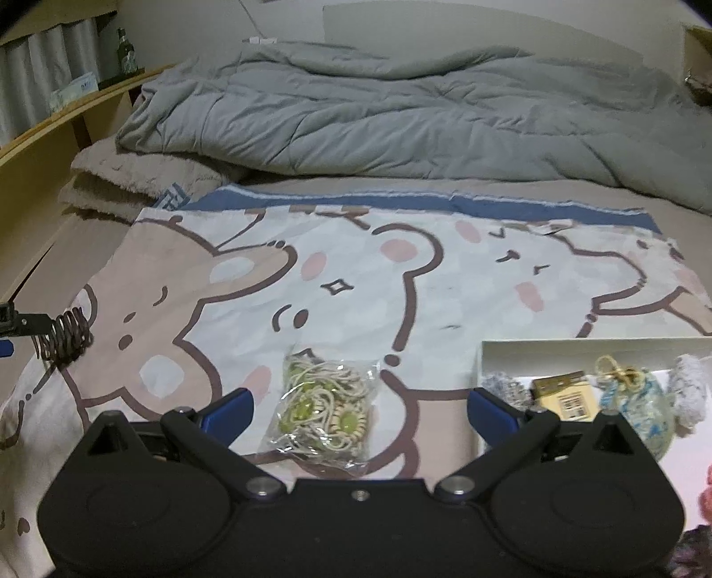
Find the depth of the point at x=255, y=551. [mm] It's about 37 millimeters away.
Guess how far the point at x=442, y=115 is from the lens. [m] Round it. Approximately 0.58 meters.
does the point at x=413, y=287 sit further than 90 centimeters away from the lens no
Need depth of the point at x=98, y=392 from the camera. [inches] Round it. Depth: 11 inches.
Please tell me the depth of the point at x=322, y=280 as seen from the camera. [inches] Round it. 15 inches.
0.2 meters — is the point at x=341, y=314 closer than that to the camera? no
